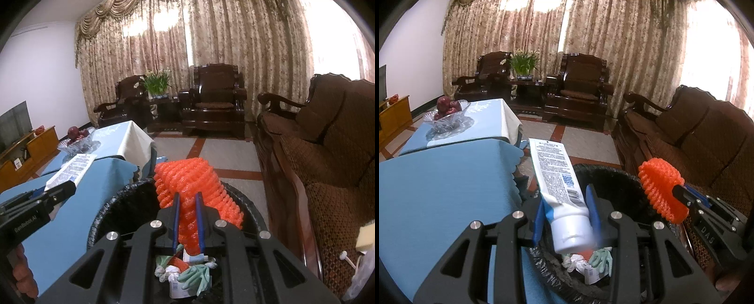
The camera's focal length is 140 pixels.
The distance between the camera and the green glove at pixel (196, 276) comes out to 28 cm.
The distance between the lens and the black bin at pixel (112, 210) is 27 cm.
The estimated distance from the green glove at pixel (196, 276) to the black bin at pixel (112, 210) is 27 cm.
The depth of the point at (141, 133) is 105 cm.
